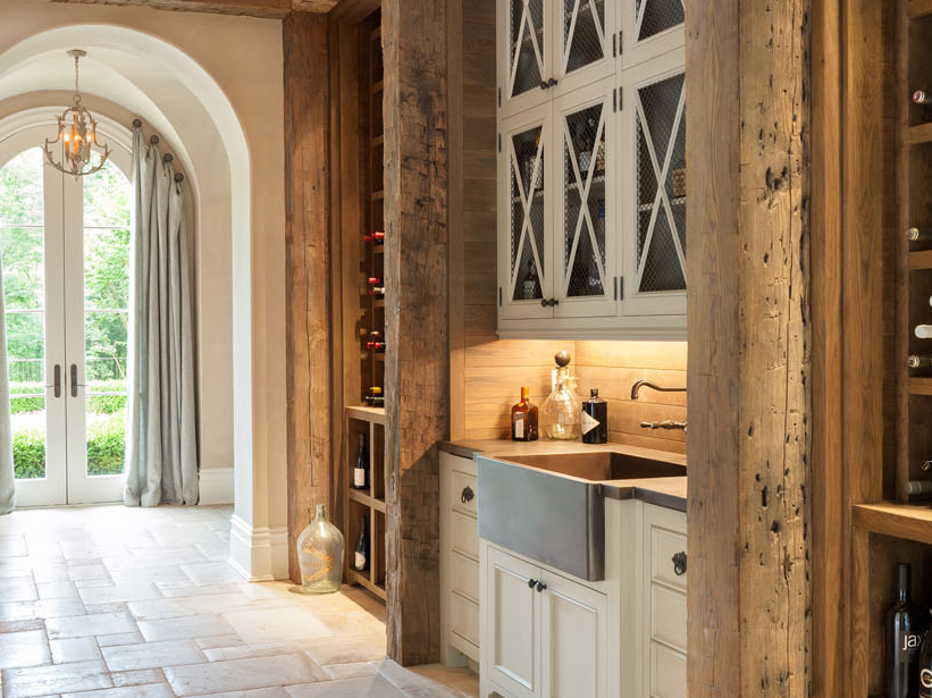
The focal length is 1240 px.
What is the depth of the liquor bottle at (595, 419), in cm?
435.9
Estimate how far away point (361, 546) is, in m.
5.898
